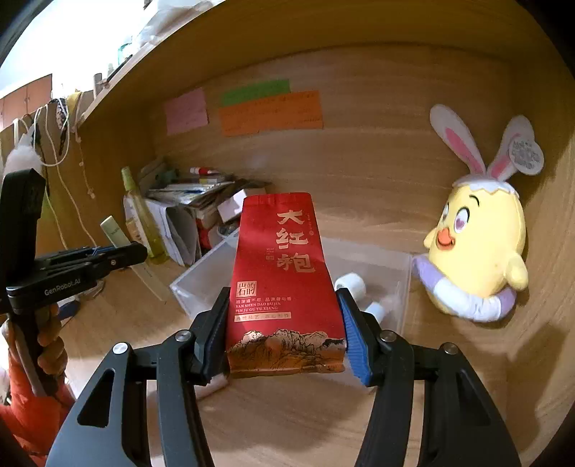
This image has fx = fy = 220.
Q: the red packet how wide
Reply in plain English.
A: roughly 5 cm
Q: When you look at this picture and think about how far things are from the camera, which would you say is nearer, the yellow bunny plush or the red packet? Reply in plain English.
A: The red packet, I think.
